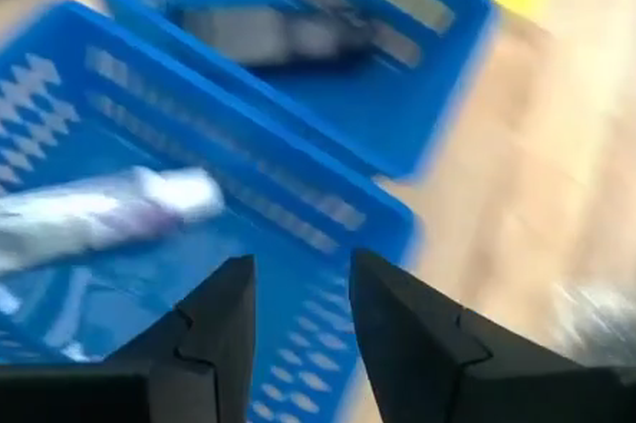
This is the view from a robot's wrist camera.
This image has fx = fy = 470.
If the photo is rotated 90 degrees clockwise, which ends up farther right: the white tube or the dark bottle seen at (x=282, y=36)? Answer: the dark bottle
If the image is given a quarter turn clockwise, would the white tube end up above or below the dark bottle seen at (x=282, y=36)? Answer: above
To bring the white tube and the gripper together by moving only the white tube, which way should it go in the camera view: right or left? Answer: right
